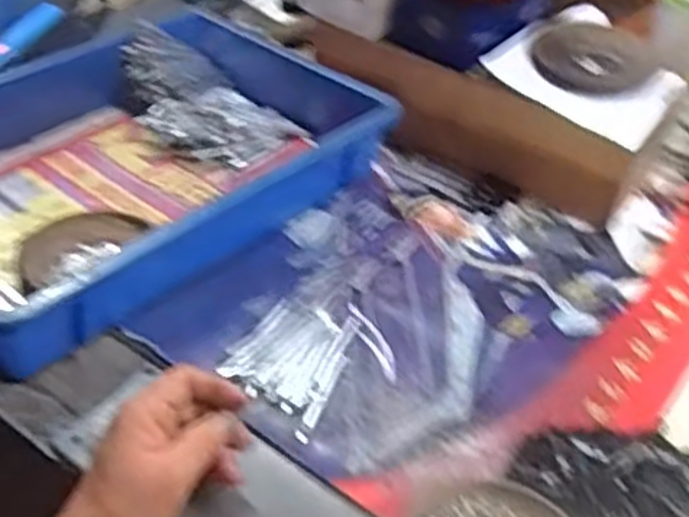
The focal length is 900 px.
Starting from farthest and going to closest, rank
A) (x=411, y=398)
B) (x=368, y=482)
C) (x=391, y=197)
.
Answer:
1. (x=391, y=197)
2. (x=411, y=398)
3. (x=368, y=482)

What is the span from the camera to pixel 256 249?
2.433ft

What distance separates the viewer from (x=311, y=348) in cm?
66.5

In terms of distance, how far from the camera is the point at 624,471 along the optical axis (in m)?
0.595

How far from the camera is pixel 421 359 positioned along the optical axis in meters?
0.675

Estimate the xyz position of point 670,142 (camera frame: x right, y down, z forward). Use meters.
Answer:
(0.319, -0.114, 0.903)

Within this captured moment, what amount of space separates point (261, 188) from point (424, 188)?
212 mm

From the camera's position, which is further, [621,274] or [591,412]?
[621,274]

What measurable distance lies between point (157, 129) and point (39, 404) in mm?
321

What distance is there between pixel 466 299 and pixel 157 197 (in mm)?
288

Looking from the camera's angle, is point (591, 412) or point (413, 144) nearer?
point (591, 412)

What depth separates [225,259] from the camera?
2.369ft

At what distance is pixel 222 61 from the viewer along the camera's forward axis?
93.1 centimetres

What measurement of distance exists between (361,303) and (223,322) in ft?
0.363

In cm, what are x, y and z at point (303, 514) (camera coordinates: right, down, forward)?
(-2.6, 15.7, 55.1)

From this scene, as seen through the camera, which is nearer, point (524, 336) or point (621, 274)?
point (524, 336)

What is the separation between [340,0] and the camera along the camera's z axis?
0.857 metres

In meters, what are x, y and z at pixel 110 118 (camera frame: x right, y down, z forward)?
(-0.228, -0.137, 0.862)

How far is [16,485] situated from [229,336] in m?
0.229

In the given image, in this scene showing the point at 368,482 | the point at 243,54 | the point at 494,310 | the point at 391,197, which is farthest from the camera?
the point at 243,54

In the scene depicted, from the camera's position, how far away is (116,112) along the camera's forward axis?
2.840 feet

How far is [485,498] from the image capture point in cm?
57.0

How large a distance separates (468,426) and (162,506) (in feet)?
0.750
